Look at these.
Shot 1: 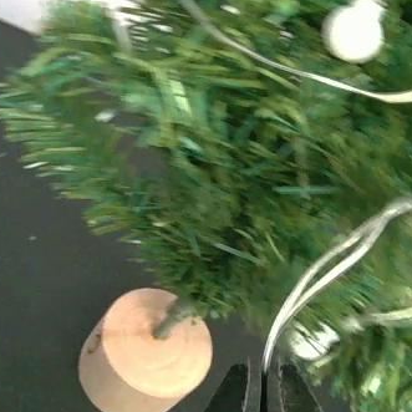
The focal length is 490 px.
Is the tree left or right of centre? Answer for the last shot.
Right
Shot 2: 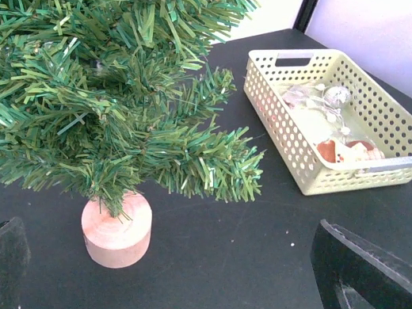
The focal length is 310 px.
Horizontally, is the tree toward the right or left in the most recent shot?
Left
